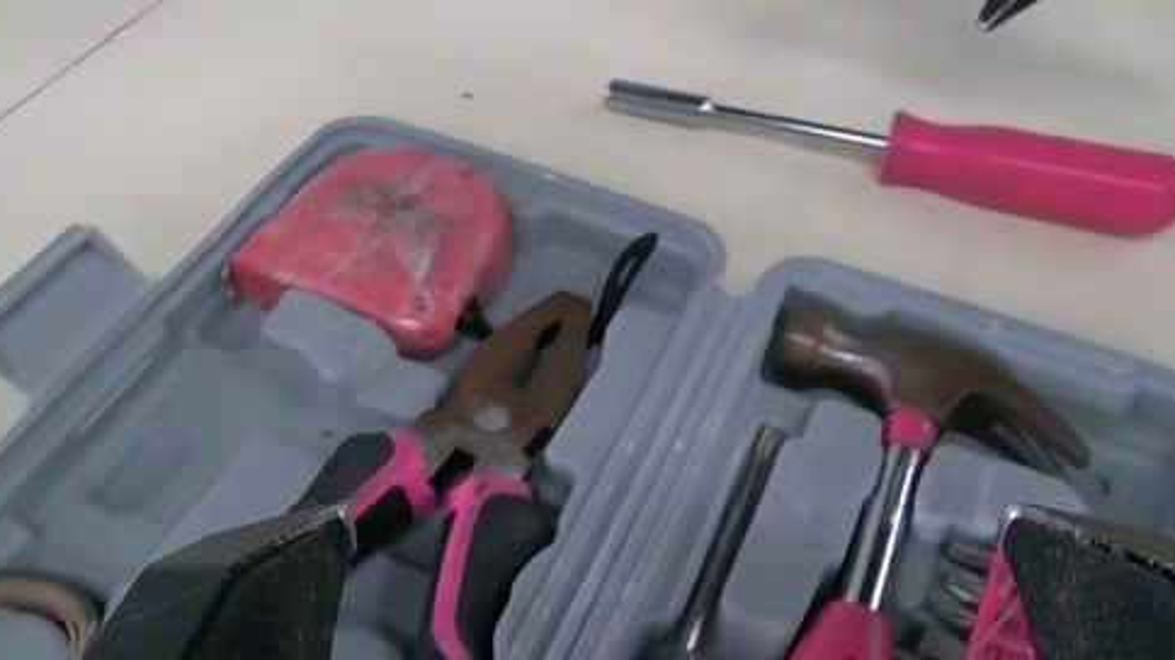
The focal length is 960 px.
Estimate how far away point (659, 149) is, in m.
0.289
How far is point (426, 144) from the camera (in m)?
0.261
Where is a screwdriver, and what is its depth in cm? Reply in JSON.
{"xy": [1083, 185], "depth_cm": 27.2}
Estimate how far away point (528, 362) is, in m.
0.222
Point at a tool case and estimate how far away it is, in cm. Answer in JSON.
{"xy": [188, 406], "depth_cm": 21.7}
